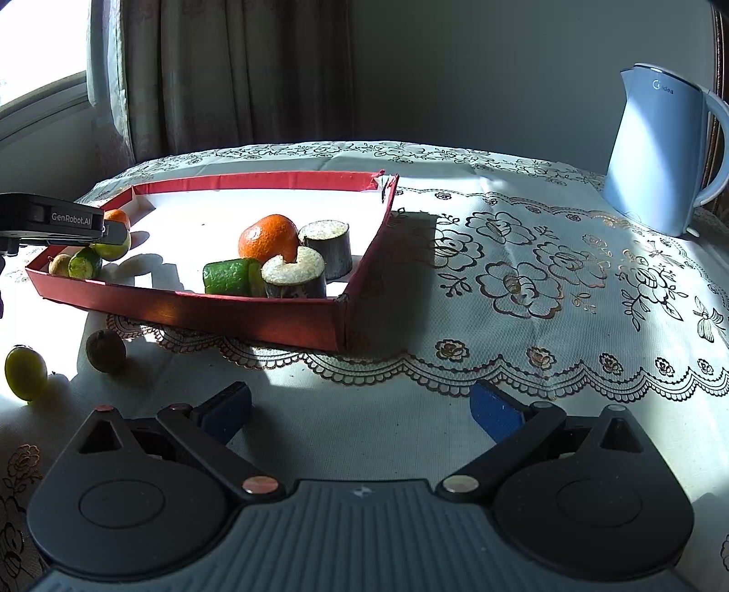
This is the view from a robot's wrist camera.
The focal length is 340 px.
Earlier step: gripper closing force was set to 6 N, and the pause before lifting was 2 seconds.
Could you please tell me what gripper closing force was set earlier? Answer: 6 N
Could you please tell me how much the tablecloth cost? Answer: I can't tell the tablecloth's price from this photo.
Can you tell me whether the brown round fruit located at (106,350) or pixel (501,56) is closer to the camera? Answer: The brown round fruit located at (106,350) is closer.
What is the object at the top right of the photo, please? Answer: A light blue jug or kettle
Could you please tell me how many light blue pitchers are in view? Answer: There is one light blue pitcher.
